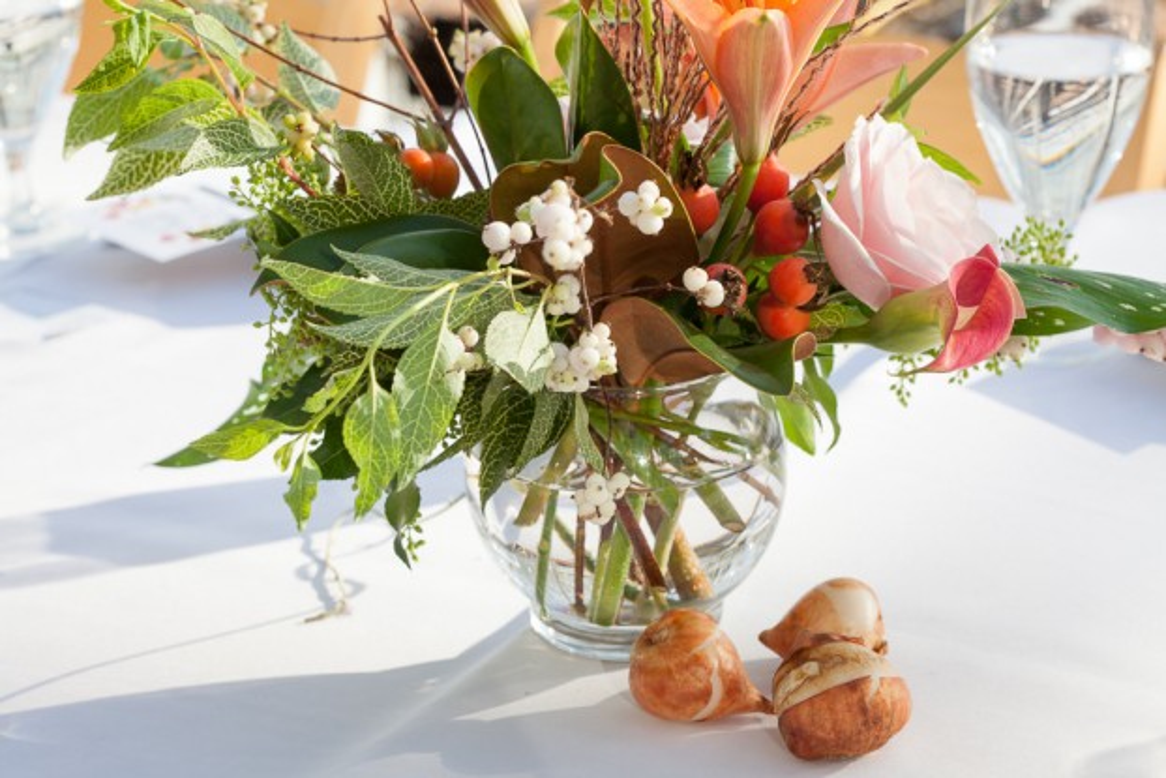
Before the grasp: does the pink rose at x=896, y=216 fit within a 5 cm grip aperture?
no
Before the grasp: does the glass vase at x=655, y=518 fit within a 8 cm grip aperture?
no
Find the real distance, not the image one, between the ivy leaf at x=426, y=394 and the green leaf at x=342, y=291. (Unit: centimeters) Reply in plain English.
I get 6 cm.
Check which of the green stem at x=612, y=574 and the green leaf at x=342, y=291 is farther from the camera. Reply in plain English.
The more distant is the green stem.
